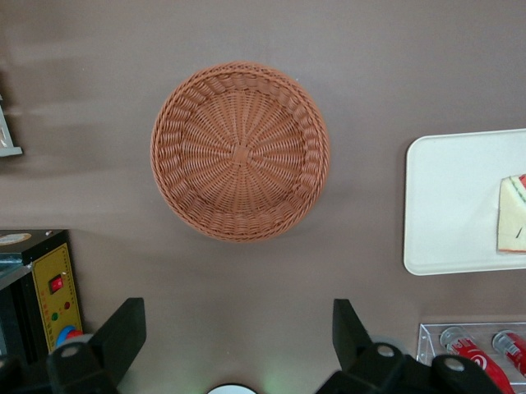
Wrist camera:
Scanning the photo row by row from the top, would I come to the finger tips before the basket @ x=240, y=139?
No.
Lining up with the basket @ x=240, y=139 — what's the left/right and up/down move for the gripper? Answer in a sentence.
It needs 1.1 inches to the left and 3.6 inches up.
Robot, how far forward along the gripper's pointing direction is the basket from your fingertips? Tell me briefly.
Estimated 16.3 inches.
